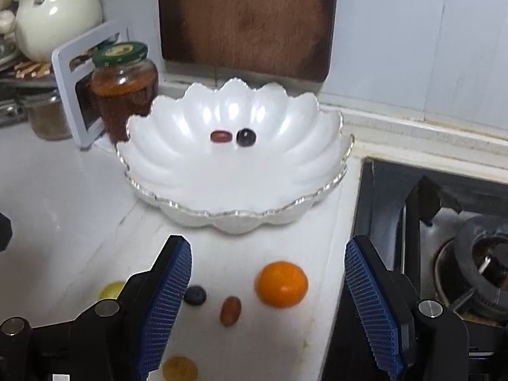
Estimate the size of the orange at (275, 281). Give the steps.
Real size ≈ 4.4 cm
Endpoints: (259, 273), (304, 296)
Size in the image = √((304 − 259)² + (296 − 273)²) = 51 px
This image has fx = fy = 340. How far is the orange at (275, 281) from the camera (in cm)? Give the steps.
Distance from the camera = focal length × real size / size in the image = 340 × 4.4 / 51 = 29.3 cm
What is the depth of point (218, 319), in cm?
27.9
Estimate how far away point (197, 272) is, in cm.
32.0
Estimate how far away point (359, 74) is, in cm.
48.1
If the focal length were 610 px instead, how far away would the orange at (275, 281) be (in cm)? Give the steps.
Distance from the camera = focal length × real size / size in the image = 610 × 4.4 / 51 = 52.6 cm
